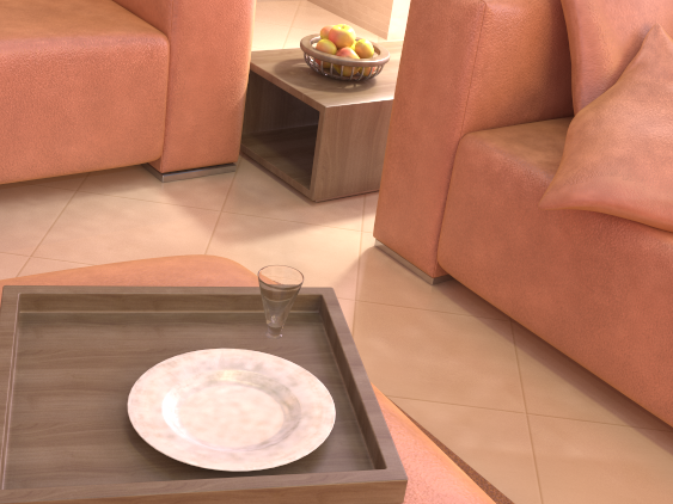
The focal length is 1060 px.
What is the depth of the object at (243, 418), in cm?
124.9
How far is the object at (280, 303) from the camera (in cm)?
141.1
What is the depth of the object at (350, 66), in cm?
277.2
